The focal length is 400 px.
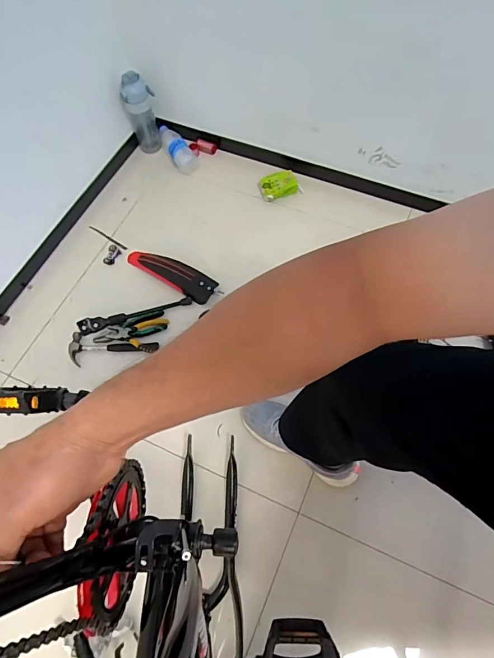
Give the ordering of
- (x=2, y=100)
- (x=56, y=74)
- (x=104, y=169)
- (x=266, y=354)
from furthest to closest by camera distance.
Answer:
(x=104, y=169) → (x=56, y=74) → (x=2, y=100) → (x=266, y=354)

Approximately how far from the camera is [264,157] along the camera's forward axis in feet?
4.26

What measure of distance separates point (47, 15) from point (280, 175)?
69.3 centimetres

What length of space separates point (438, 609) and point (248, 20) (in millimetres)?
1437

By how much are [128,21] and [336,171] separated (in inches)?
27.09

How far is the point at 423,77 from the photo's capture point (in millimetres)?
910

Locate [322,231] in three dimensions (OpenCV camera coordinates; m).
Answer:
(0.227, -0.287, 1.192)

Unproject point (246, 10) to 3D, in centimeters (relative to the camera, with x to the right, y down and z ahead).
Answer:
(0.1, -79.4, 103.1)

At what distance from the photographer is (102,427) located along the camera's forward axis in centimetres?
27.9

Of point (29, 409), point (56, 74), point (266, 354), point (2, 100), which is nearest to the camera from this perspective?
point (266, 354)

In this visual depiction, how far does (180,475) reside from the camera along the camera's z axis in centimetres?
87.5

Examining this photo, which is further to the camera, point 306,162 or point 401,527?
point 306,162

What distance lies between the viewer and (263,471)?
0.89 m

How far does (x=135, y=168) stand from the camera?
1313mm

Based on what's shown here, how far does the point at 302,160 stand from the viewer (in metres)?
1.25

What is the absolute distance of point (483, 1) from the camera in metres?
0.72

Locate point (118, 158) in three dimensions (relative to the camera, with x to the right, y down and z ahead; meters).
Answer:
(-0.403, -0.532, 1.282)

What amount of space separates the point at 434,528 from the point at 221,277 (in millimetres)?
795

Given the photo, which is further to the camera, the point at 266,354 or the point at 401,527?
the point at 401,527

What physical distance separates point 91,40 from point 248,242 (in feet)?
2.14

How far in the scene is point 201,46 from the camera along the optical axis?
116.0 centimetres

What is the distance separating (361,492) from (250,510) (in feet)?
0.82

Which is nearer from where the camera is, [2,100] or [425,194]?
[2,100]
